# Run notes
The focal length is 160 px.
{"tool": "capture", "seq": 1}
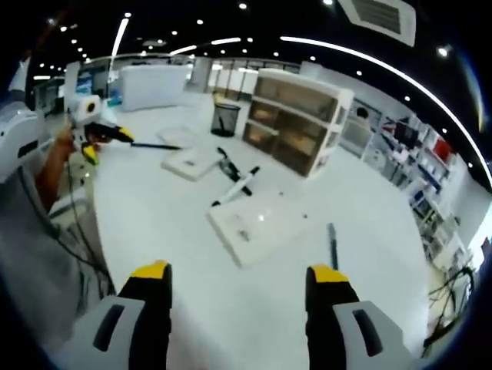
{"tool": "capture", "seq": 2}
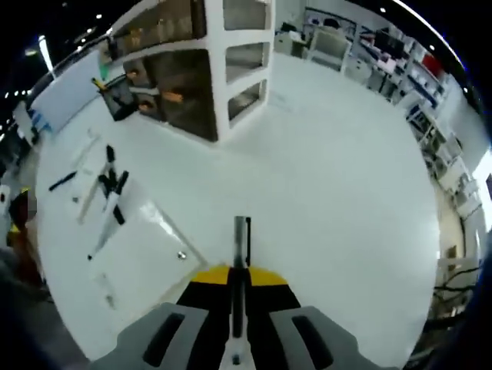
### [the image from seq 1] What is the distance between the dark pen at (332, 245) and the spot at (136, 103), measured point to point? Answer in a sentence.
The estimated distance from the spot at (136, 103) to the dark pen at (332, 245) is 95.3 centimetres.

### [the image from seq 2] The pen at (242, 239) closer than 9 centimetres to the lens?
no

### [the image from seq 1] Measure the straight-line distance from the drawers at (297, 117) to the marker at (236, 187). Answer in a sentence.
distance from the drawers at (297, 117) to the marker at (236, 187) is roughly 22.0 centimetres

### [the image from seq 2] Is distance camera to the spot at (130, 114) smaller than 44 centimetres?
yes

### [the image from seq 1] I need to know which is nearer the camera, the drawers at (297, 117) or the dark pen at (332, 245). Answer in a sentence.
The drawers at (297, 117) and the dark pen at (332, 245) differ in depth, and the closer of them is the dark pen.

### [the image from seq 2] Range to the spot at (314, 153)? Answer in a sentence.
The camera is separated from the spot at (314, 153) by 22.3 centimetres.

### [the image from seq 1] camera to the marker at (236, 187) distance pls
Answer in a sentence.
The depth at the marker at (236, 187) is 26.3 centimetres.

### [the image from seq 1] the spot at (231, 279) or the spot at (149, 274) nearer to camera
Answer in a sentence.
In the depth comparison of the spot at (231, 279) and the spot at (149, 274), the closer one is the spot at (149, 274).

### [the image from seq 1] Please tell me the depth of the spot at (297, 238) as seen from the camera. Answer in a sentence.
Measured from the camera, the spot at (297, 238) is 22.4 centimetres away.

